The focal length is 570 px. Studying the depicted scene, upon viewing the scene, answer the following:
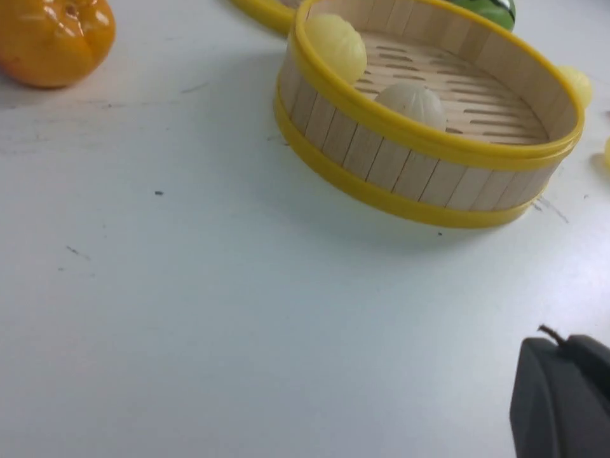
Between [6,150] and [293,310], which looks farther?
[6,150]

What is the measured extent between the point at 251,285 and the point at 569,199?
0.925ft

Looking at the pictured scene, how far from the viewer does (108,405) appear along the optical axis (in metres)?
0.24

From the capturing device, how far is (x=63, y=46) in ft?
1.13

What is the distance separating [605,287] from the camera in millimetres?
378

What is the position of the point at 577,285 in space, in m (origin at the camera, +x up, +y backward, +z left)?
(-0.037, -0.373, -0.180)

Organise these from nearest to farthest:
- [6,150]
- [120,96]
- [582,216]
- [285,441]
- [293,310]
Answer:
[285,441], [293,310], [6,150], [120,96], [582,216]

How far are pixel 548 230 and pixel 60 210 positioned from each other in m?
0.32

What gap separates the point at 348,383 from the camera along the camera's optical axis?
27.7 centimetres

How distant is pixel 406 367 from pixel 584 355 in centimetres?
19.5

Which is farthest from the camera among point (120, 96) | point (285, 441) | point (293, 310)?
point (120, 96)

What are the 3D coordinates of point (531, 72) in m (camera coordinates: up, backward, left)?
(0.131, -0.473, -0.189)

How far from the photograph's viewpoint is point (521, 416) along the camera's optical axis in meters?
0.11

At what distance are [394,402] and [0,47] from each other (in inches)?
11.57

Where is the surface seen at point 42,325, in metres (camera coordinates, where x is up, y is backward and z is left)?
(-0.043, -0.262, 0.116)

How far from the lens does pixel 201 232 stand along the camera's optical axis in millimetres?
324

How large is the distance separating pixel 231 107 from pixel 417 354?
225 mm

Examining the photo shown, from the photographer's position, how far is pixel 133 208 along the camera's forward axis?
12.77 inches

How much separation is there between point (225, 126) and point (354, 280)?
5.87 inches

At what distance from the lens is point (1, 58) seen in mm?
345

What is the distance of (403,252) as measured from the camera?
1.161 feet

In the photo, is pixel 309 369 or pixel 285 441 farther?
pixel 309 369

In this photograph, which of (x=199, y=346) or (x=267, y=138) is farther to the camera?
(x=267, y=138)
